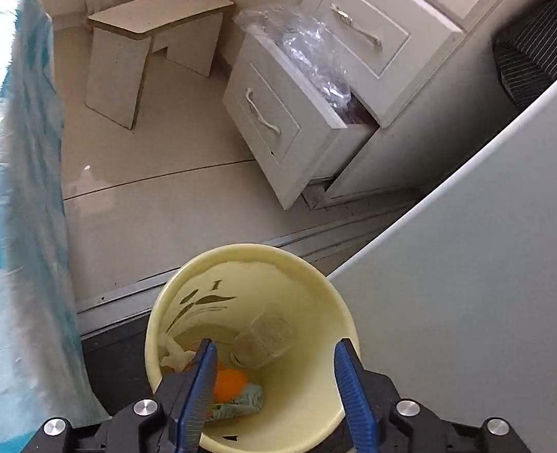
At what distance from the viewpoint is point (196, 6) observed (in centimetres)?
62.0

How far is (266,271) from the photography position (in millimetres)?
353

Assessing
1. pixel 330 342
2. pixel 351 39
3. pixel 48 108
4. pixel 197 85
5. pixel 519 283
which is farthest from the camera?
pixel 197 85

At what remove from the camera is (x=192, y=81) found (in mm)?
848

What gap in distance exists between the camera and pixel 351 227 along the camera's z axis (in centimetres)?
78.1

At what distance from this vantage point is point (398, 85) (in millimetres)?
438

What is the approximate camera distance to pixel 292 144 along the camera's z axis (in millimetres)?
541

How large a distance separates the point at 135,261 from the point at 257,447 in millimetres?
391

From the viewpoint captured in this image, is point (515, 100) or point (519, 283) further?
point (515, 100)

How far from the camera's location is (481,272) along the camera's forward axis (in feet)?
0.862

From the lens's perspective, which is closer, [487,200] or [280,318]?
[487,200]

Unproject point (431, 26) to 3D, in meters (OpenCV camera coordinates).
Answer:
(0.220, -0.298, 0.354)

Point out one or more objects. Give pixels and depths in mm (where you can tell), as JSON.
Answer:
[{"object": "pale yellow bin", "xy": [312, 396], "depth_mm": 327}, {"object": "low white stool", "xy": [158, 19], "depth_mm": 526}, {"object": "plastic bag", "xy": [312, 60], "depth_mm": 492}, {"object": "crumpled carton", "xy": [242, 405], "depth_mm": 385}, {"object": "large white appliance", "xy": [533, 266], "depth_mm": 214}, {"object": "clear plastic cup", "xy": [263, 342]}]

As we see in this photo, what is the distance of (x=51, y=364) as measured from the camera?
0.277 feet

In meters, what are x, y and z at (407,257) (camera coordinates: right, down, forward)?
(0.144, 0.032, 0.333)

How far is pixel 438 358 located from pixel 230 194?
1.713 ft

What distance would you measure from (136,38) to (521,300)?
2.317ft

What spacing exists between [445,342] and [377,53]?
0.439m
